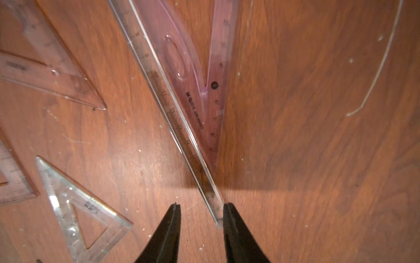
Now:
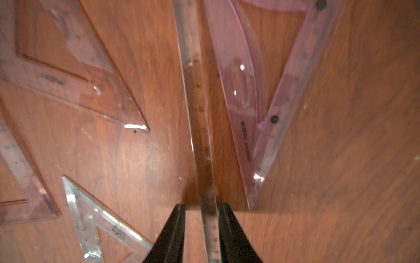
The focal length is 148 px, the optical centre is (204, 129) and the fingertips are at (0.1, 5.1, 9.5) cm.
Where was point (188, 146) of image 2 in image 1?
[141, 119]
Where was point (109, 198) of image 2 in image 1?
[80, 175]
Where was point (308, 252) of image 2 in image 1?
[268, 215]
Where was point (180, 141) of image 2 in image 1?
[134, 115]
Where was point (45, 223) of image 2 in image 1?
[26, 204]
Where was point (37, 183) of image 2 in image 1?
[15, 165]
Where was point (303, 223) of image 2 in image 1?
[258, 186]
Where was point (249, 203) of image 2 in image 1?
[206, 170]
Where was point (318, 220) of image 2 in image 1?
[271, 182]
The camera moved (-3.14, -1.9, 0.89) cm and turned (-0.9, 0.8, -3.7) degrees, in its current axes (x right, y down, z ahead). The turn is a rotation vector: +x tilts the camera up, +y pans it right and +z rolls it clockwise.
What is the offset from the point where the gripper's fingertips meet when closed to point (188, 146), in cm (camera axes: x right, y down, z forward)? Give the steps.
Same point in image 1: (141, 119)
Lens distortion: small
With the camera's turn undone = (141, 119) rotated by (0.9, -0.8, 3.7) degrees = (139, 112)
Shift in x = 139 − 188 = -49 px
Pixels from centre = 139 − 204 = -65 px
Depth = (focal length × move right − pixels from centre × move ahead) ÷ shift = (148 × (-3.14) − (-65) × 0.89) ÷ (-49) = (-464.72 − (-57.85)) ÷ (-49) = -406.87 ÷ (-49) = 8.3 cm
Right of the camera = (x − centre x) × depth ÷ focal length = (188 − 204) × 8.3 ÷ 148 = -0.9 cm
Down from the camera = (y − centre y) × depth ÷ focal length = (146 − 129) × 8.3 ÷ 148 = 1.0 cm
Offset = (right, down, depth) − fingertips = (-0.9, 1.0, 8.3) − (0.1, 5.1, 9.5) = (-1.0, -4.1, -1.2) cm
Between the fingers? no
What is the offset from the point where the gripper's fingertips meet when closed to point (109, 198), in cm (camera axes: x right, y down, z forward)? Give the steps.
Same point in image 1: (80, 175)
Lens distortion: small
With the camera's turn undone = (80, 175) rotated by (0.9, -0.8, 3.7) degrees = (74, 165)
Shift in x = 74 − 109 = -35 px
Pixels from centre = 74 − 204 = -130 px
Depth = (focal length × move right − pixels from centre × move ahead) ÷ shift = (148 × (-3.14) − (-130) × 0.89) ÷ (-35) = (-464.72 − (-115.7)) ÷ (-35) = -349.02 ÷ (-35) = 10.0 cm
Right of the camera ≈ -6.4 cm
Down from the camera ≈ 4.3 cm
Offset = (right, down, depth) − fingertips = (-6.4, 4.3, 10.0) − (0.1, 5.1, 9.5) = (-6.5, -0.8, 0.5) cm
Between the fingers? no
